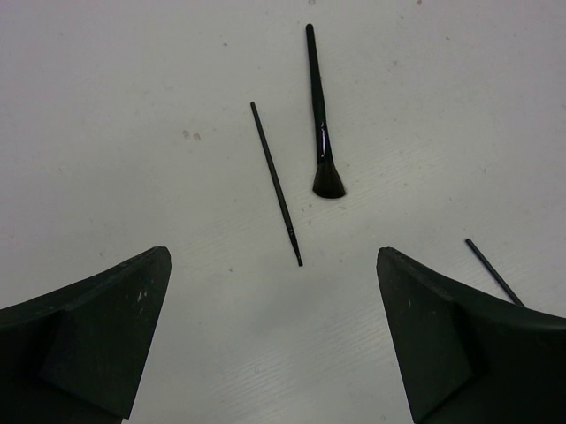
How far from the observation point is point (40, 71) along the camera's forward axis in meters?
0.342

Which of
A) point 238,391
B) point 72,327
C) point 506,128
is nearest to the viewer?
point 72,327

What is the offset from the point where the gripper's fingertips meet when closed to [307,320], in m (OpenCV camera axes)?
(0.026, 0.077, 0.163)

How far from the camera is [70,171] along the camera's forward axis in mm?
331

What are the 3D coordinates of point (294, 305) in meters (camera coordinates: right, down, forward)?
(0.009, 0.081, 0.314)

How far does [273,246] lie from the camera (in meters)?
0.320

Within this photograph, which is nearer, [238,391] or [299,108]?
[238,391]

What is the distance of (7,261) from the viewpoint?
0.324 m

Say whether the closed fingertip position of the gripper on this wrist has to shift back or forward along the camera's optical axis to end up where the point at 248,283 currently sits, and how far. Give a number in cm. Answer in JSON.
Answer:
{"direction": "forward", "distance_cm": 16.8}

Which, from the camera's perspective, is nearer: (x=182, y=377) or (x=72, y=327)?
(x=72, y=327)

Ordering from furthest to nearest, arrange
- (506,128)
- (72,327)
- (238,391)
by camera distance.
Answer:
(506,128), (238,391), (72,327)

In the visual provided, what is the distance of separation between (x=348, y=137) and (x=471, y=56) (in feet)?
0.487

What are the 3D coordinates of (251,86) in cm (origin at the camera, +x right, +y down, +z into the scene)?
(-3.3, -12.8, 33.7)

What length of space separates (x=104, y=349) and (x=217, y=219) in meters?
0.230

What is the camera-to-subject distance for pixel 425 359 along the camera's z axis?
99 mm

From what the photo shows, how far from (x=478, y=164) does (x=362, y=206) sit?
0.118m

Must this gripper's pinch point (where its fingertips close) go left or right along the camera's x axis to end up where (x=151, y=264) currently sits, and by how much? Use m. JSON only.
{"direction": "left", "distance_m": 0.045}

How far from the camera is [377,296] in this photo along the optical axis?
0.313m

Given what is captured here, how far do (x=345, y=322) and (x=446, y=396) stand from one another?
0.757ft

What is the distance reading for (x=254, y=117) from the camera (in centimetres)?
33.4

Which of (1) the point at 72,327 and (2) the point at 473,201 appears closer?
(1) the point at 72,327

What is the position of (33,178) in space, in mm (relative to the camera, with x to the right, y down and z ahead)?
(-245, -37, 331)

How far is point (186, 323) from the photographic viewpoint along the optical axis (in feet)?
1.031

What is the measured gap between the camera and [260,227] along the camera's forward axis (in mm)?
322

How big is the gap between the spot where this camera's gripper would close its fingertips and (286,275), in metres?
0.172

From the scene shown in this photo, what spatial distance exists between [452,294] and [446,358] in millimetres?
16

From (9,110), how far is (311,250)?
328 mm
